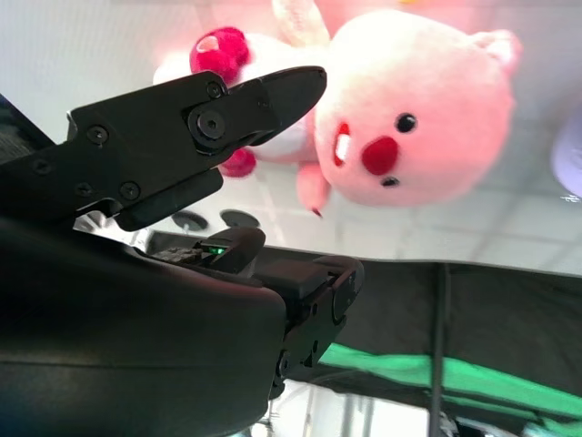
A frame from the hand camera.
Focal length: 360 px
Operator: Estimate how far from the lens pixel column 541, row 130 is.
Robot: roughly 27.2 centimeters
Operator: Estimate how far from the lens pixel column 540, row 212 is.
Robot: roughly 36.2 centimeters
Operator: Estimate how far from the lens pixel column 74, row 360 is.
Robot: roughly 5.2 centimeters
